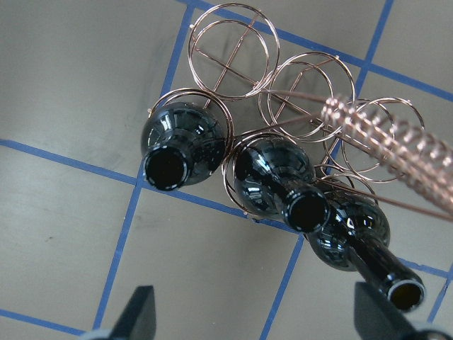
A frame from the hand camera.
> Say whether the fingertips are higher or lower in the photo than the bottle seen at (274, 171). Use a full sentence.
The fingertips are lower in the photo.
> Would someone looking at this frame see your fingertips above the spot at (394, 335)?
Yes.
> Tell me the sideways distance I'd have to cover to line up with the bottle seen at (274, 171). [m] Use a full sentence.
The left-right offset of the bottle seen at (274, 171) with respect to the end effector is 0.023 m right.
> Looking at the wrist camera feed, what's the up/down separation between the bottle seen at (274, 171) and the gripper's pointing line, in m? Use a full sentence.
In the wrist view, the vertical jog that puts the tool tip in line with the bottle seen at (274, 171) is 0.049 m up.
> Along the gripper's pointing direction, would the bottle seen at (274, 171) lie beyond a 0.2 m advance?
no
